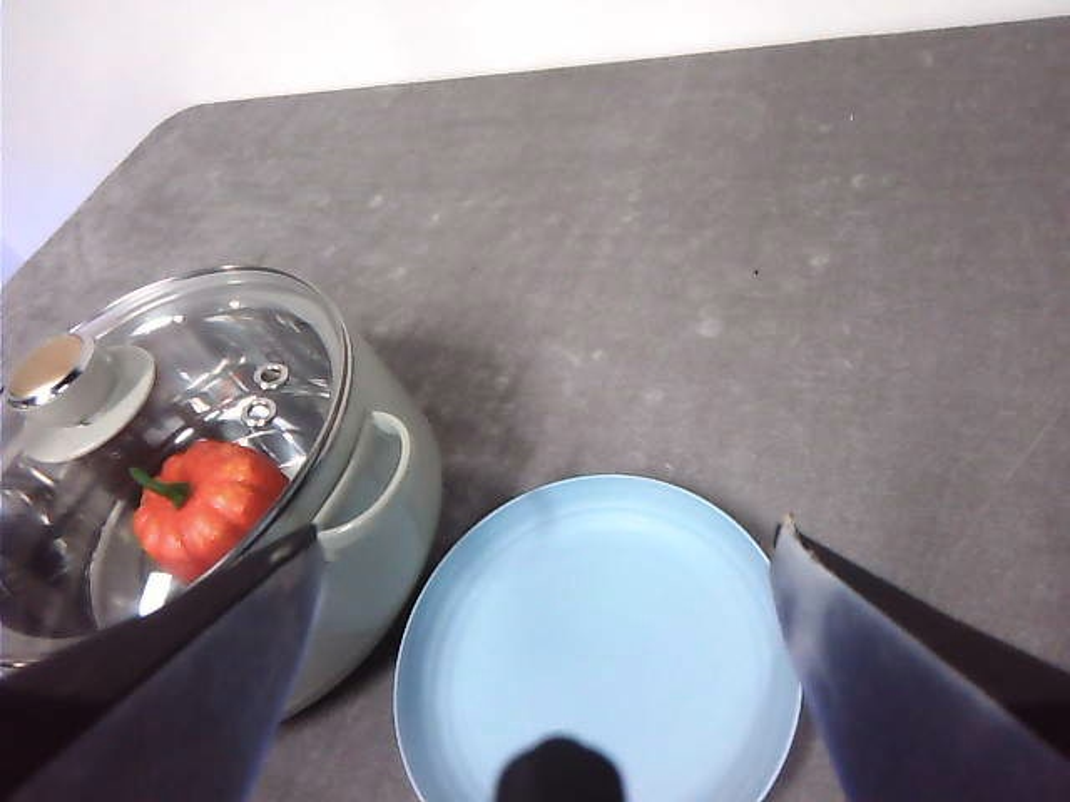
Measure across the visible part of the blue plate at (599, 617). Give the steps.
Real size ≈ 13.8 cm
Edges: (597, 477), (597, 751)
Apparent size = 751 − 477 = 274 px
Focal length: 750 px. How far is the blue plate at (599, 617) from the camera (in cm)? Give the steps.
Depth = focal length × real size / apparent size = 750 × 13.8 / 274 = 37.8 cm
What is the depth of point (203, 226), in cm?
77.2
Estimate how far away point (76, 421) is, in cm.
34.0
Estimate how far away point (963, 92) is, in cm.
55.7
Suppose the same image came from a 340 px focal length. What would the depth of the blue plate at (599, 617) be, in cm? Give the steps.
Depth = focal length × real size / apparent size = 340 × 13.8 / 274 = 17.1 cm
